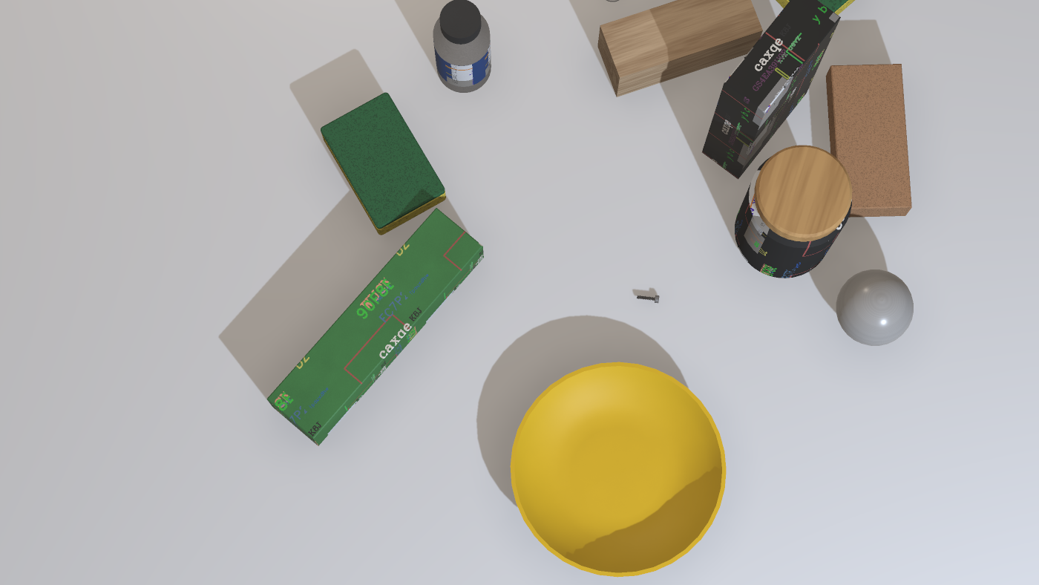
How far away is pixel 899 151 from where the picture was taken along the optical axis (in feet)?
4.87

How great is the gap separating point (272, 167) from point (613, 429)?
0.33 meters

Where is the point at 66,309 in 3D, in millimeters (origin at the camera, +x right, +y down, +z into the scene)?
(-342, 13, 1482)

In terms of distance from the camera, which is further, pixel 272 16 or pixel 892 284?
pixel 272 16

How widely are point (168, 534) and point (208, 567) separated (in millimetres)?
38

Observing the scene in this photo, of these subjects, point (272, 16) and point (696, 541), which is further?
point (272, 16)

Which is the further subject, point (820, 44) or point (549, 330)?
point (549, 330)

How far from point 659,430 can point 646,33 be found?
0.30 meters

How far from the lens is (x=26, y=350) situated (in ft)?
4.84

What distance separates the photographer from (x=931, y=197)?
150.3cm

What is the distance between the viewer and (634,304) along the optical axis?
148.4 cm

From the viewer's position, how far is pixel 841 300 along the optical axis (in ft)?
4.74

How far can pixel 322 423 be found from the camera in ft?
4.68

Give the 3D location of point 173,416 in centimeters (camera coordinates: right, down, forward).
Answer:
(-25.8, 9.3, 146.5)

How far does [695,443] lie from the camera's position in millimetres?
1447

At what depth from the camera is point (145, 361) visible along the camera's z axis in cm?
147.4

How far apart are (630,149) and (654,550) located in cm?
30.9
